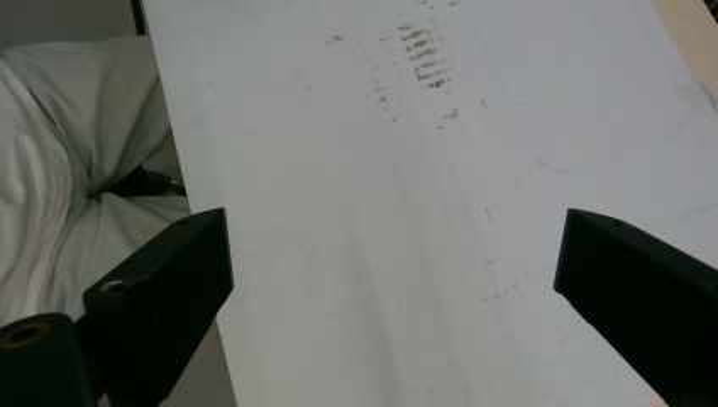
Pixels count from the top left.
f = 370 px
[request] For the spot at pixel (x=276, y=180) and the spot at pixel (x=41, y=287), which is farther from the camera?
[reply] the spot at pixel (x=41, y=287)
[request] Which is closer to the camera if you compare the spot at pixel (x=65, y=117) and the spot at pixel (x=595, y=151)?
[reply] the spot at pixel (x=595, y=151)
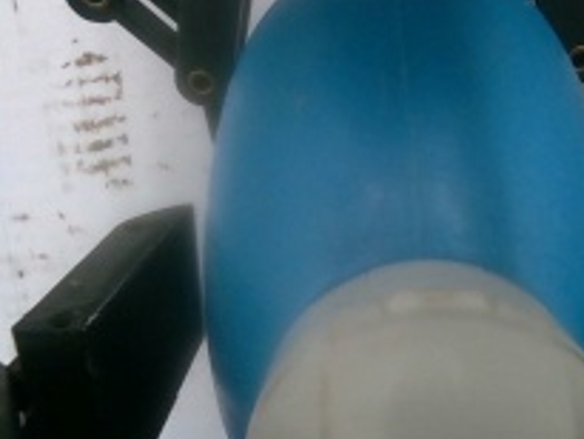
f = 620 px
[request] For the spot at pixel (x=135, y=161) and the spot at pixel (x=232, y=24), which is farther from the camera?
[reply] the spot at pixel (x=135, y=161)
[request] Which is closer to the camera if you compare the spot at pixel (x=283, y=386) and the spot at pixel (x=266, y=206)?
[reply] the spot at pixel (x=283, y=386)
